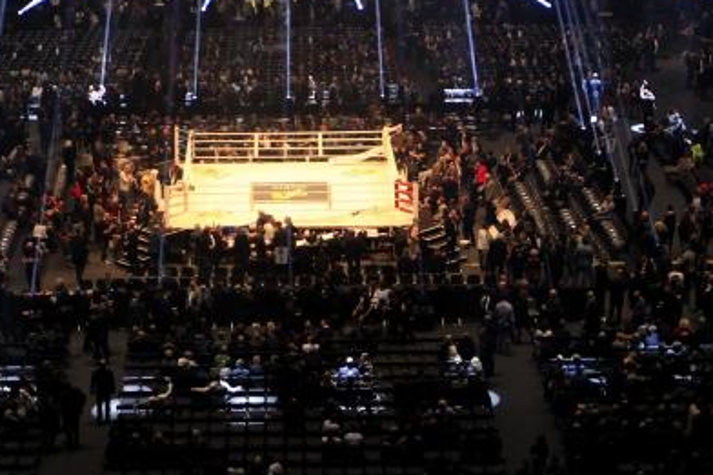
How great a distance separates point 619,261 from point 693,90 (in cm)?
1085

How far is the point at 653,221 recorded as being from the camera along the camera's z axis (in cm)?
3191

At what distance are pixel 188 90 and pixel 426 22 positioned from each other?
6819 mm

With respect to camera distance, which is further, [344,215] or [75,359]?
[344,215]

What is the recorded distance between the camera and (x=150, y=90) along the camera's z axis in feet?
126

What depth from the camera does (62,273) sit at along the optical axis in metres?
30.2

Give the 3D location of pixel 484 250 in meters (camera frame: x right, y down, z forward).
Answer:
(2.10, 0.21, 30.71)

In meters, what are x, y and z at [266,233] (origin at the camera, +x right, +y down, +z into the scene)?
(-1.45, -0.06, 30.01)

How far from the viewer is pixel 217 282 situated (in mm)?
28708

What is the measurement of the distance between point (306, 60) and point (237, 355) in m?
17.5

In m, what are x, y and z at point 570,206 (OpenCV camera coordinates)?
(3.75, -0.55, 32.94)

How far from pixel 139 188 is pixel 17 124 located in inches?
157

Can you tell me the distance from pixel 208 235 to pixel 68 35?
13.7m

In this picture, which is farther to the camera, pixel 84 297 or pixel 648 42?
pixel 648 42

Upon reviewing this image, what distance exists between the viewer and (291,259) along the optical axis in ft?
96.3

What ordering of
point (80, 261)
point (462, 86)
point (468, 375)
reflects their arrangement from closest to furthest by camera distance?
point (468, 375), point (80, 261), point (462, 86)

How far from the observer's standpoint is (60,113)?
37307 mm

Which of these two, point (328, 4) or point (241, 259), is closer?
point (241, 259)

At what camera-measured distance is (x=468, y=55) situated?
137 feet

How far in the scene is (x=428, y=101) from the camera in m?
38.6

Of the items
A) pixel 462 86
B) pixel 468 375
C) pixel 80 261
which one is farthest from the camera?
pixel 462 86

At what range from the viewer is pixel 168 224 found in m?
31.9

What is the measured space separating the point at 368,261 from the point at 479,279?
2400 millimetres
